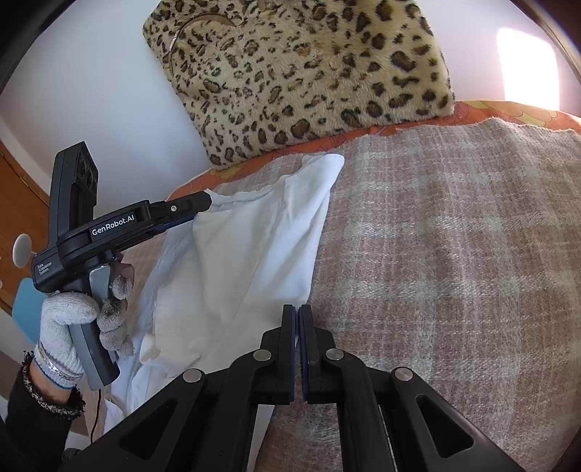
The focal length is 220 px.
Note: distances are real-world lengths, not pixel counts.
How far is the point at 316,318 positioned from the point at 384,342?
41mm

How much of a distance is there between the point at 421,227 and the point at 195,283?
0.167 metres

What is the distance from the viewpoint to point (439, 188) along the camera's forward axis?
11.9cm

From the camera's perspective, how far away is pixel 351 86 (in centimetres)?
17.9

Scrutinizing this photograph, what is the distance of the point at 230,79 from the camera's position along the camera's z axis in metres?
0.225

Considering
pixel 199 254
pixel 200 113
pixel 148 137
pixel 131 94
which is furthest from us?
pixel 148 137

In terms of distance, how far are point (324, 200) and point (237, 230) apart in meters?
0.072

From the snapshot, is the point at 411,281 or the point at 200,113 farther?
the point at 200,113

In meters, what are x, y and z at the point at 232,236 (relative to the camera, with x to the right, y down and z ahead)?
(-0.048, -0.013, 0.173)

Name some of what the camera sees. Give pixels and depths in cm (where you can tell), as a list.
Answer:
- shirt (247, 254): 16.1 cm
- wooden door (18, 203)
- blanket (454, 236): 10.2 cm

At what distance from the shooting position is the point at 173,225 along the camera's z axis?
169 millimetres

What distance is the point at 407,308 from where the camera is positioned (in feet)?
0.327

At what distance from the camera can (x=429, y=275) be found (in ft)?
0.331

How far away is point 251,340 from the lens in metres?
0.123

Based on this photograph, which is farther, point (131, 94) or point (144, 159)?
point (144, 159)

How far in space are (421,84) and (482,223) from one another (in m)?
0.152

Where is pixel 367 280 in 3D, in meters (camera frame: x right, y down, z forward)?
(0.041, 0.015, 0.118)

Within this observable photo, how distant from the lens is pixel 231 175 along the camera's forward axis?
1.013ft
